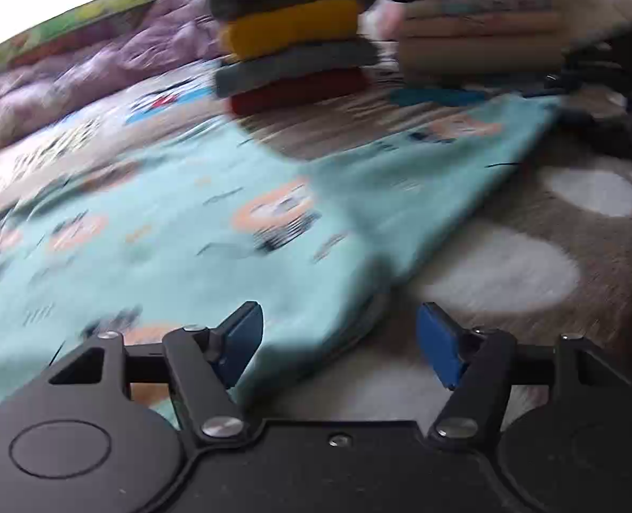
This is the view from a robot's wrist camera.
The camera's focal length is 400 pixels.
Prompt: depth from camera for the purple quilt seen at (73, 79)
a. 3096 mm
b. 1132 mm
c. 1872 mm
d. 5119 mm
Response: b. 1132 mm

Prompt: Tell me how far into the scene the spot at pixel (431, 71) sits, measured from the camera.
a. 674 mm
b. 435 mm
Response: b. 435 mm

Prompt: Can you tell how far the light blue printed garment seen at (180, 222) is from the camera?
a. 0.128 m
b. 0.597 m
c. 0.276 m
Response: c. 0.276 m

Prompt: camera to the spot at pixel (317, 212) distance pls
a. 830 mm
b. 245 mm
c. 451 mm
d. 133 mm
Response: b. 245 mm

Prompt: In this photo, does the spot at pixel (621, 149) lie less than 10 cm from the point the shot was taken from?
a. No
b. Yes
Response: a. No

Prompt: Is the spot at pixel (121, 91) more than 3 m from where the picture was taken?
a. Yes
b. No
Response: b. No

